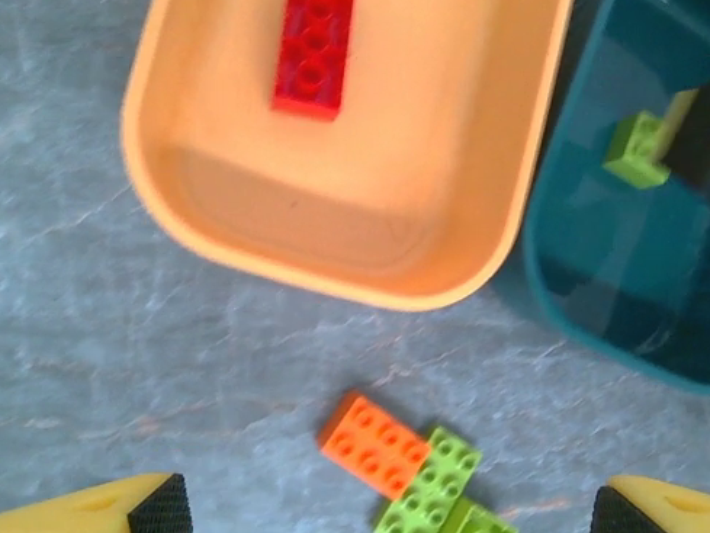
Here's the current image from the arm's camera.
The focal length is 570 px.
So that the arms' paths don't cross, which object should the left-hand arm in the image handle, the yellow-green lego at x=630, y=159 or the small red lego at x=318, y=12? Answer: the small red lego
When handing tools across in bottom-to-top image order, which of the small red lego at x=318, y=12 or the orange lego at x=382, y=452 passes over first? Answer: the orange lego
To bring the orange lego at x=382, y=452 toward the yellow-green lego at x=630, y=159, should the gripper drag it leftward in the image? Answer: no
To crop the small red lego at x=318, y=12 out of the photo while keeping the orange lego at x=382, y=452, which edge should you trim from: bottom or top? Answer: top
